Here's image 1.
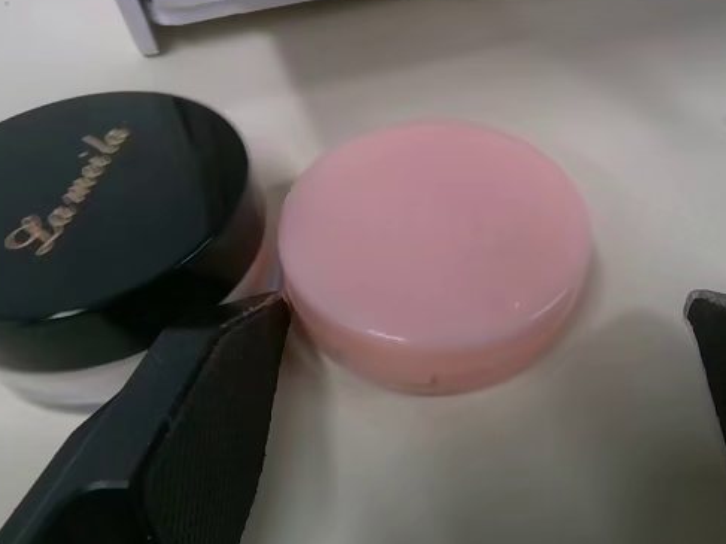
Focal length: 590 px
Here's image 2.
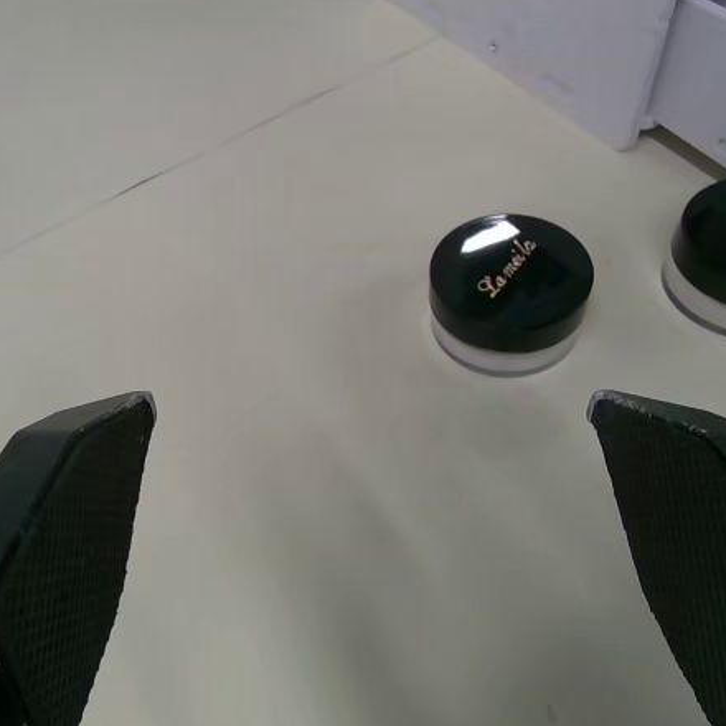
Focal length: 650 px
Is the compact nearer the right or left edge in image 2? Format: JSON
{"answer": "right"}
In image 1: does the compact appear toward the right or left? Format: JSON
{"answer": "left"}
